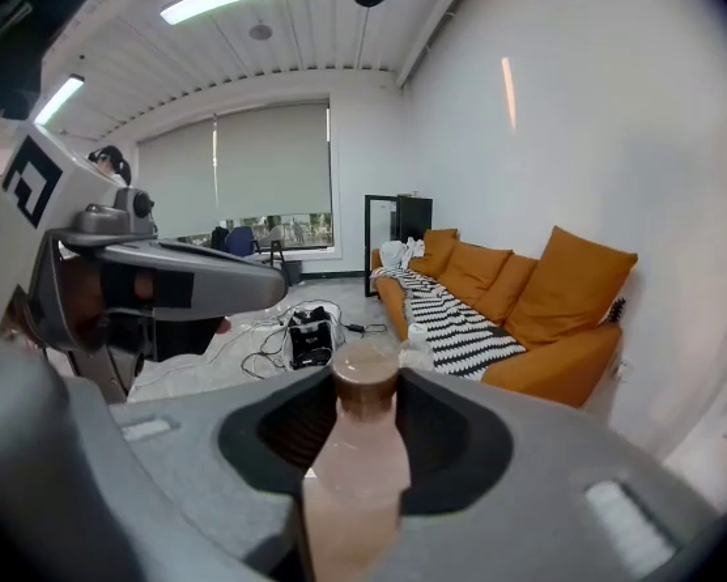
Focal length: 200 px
What's the range from the camera to pixel (358, 230)? Roughly is fine.
around 2.7 metres

Going by depth from the camera, is pixel (373, 237) the nearer one relative to pixel (472, 225)? (yes/no)
no

Range to pixel (391, 94)? Roughly is fine.
around 2.0 metres

